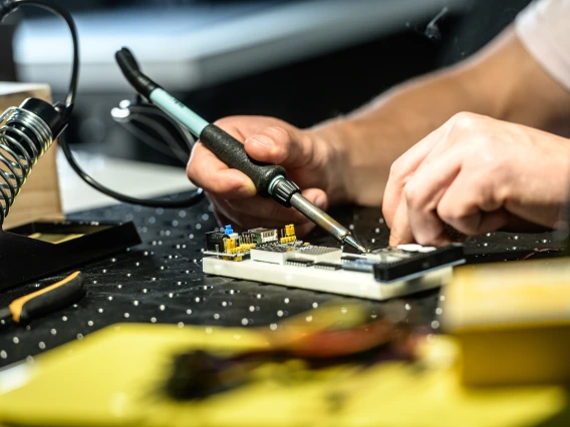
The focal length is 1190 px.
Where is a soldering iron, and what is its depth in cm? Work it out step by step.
Pixel: (232, 151)
Edge pixels: (115, 57), (364, 252)
Span in pixels = sqrt((364 - 115)**2 + (252 - 57)**2) = 316 px
Real span ~ 19.0 cm
Depth = focal length * real span / span in pixels = 1190 * 19.0 / 316 = 71.6 cm
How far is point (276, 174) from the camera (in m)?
0.698
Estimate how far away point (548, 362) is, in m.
0.478
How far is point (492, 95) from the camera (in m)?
0.930
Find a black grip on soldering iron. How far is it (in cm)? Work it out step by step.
Pixel: (240, 158)
Edge pixels: (202, 130), (270, 181)
Span in pixels = sqrt((270 - 202)**2 + (181 - 130)**2) = 85 px
Real span ~ 5.1 cm
Depth = focal length * real span / span in pixels = 1190 * 5.1 / 85 = 71.4 cm
